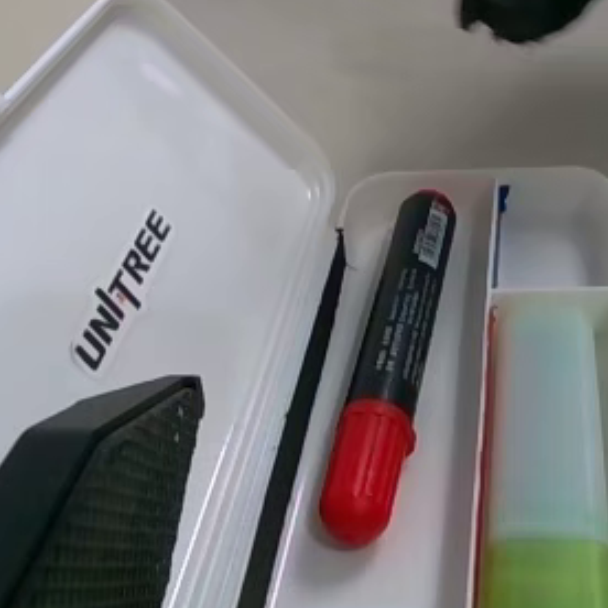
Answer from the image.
the red marker @ column 386, row 357 distance to camera: 23 centimetres
